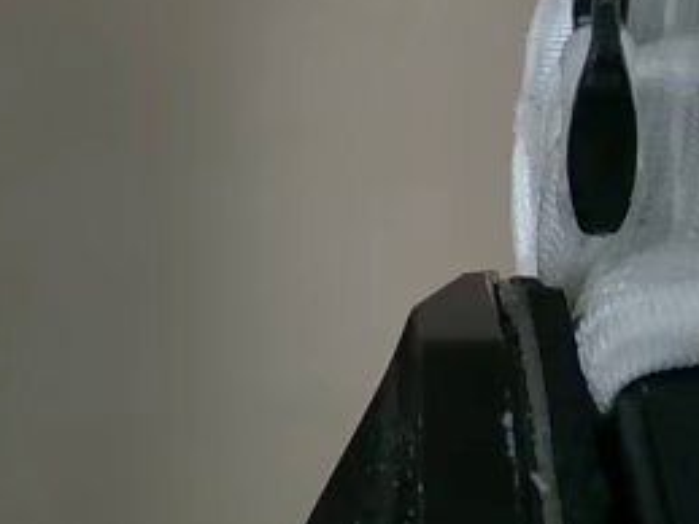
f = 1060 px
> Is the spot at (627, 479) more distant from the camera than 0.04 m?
Yes
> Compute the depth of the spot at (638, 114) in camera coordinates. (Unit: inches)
Around 3.2 in
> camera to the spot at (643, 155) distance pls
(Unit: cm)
Around 7.8 cm
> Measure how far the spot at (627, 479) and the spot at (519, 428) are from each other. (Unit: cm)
Around 0.7 cm
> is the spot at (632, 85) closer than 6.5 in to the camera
Yes
